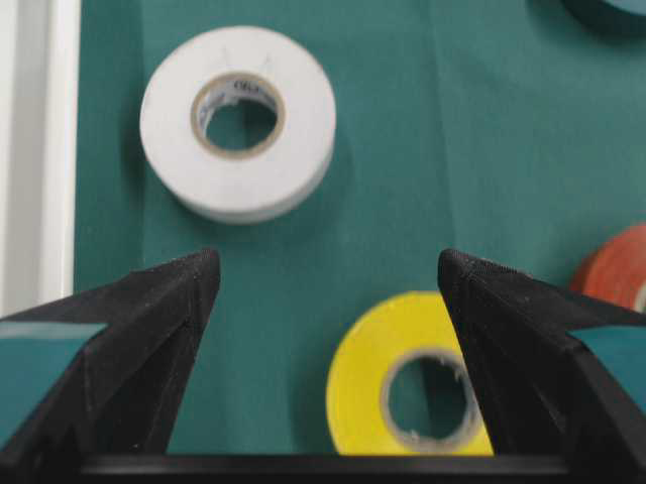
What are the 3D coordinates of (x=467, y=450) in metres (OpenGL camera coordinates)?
(0.052, -0.073, -0.218)

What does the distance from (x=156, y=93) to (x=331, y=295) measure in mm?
104

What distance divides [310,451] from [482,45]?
0.18 m

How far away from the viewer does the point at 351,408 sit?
222 mm

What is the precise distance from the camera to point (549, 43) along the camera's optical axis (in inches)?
10.87

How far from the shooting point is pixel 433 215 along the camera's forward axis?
258mm

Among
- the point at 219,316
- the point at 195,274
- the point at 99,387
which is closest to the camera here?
the point at 99,387

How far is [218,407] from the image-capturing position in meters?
0.24

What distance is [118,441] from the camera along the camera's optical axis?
4.78 inches

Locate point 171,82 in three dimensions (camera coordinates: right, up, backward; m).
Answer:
(-0.056, 0.061, -0.252)

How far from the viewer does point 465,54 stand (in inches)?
10.82

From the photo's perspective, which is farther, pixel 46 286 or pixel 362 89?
pixel 362 89

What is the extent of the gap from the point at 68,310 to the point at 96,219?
0.500ft

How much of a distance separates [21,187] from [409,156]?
158 millimetres

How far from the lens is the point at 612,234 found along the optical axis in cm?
25.6

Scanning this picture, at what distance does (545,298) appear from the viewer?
0.12 meters

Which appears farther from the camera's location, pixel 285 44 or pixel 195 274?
pixel 285 44

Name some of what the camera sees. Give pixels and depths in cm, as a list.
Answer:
- yellow tape (362, 383): 22.5 cm
